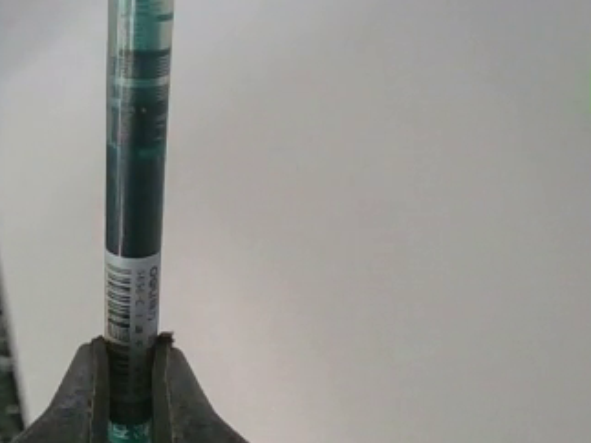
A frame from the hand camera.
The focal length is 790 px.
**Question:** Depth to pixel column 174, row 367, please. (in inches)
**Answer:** Depth: 5.0 inches.

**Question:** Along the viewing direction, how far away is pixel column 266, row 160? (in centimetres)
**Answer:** I'd say 41.7 centimetres.

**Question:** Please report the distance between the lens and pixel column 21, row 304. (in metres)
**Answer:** Around 0.468 metres.

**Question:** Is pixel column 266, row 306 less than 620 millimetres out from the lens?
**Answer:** yes

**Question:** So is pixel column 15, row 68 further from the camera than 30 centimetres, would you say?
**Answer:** yes

